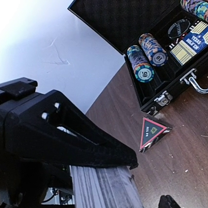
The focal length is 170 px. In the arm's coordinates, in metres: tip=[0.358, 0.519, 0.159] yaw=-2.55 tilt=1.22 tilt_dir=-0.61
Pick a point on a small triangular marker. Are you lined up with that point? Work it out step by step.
Small triangular marker: at (154, 132)
Where the gripper would land if it went straight down: (206, 204)
Gap right in the image ≈ -0.059 m
Gap up in the image ≈ 0.133 m
Image right, in the arm's axes = (cos(yaw), sin(yaw)) = (cos(-2.55), sin(-2.55)) = (-0.830, -0.558)
Image up, in the arm's axes = (-sin(yaw), cos(yaw)) = (0.558, -0.830)
Move = gap right × image right + gap up × image up = -0.059 × (-0.830, -0.558) + 0.133 × (0.558, -0.830) = (0.123, -0.077) m
Goal = tip + move = (0.358, 0.519) + (0.123, -0.077) = (0.481, 0.442) m
Distance to move = √(0.123² + (-0.077)²) = 0.145 m
Lined up (within 0.02 m)? 0.145 ≥ 0.02, so no
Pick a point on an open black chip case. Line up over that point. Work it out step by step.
Open black chip case: at (195, 53)
Where the gripper would land if it went straight down: (206, 204)
Gap right in the image ≈ 0.064 m, ignoring height (the point only appears left of the landing spot because of the viewpoint)
Gap up in the image ≈ 0.217 m
Image right, in the arm's axes = (cos(yaw), sin(yaw)) = (cos(-2.55), sin(-2.55)) = (-0.830, -0.558)
Image up, in the arm's axes = (-sin(yaw), cos(yaw)) = (0.558, -0.830)
Move = gap right × image right + gap up × image up = 0.064 × (-0.830, -0.558) + 0.217 × (0.558, -0.830) = (0.068, -0.216) m
Goal = tip + move = (0.358, 0.519) + (0.068, -0.216) = (0.426, 0.303) m
Distance to move = √(0.068² + (-0.216)²) = 0.226 m
Lined up already (within 0.02 m)? 0.226 ≥ 0.02, so no
